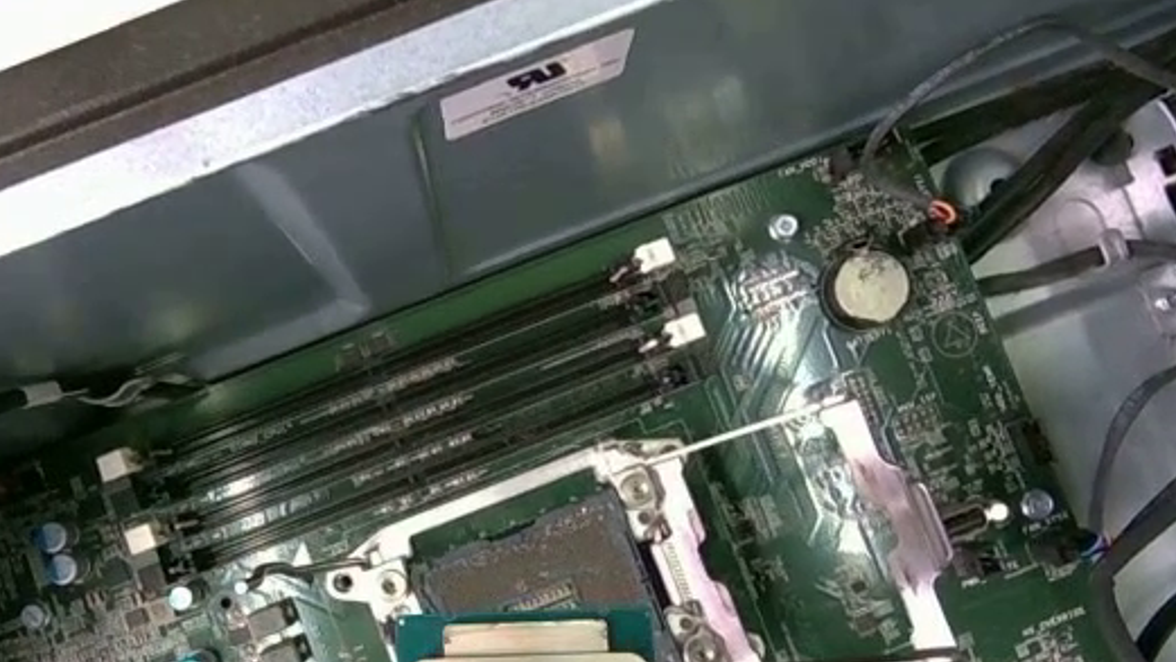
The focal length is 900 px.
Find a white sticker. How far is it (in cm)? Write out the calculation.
Pixel: (542, 82)
Edges: (442, 122), (629, 49)
Span in the image = sqrt((629 - 442)^2 + (122 - 49)^2) = 201 px
True span: about 2.9 cm
Distance from the camera = focal length * true span / span in the image = 900 * 2.9 / 201 = 13.0 cm
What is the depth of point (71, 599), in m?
0.24
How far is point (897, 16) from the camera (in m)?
0.16
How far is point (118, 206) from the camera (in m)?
0.10
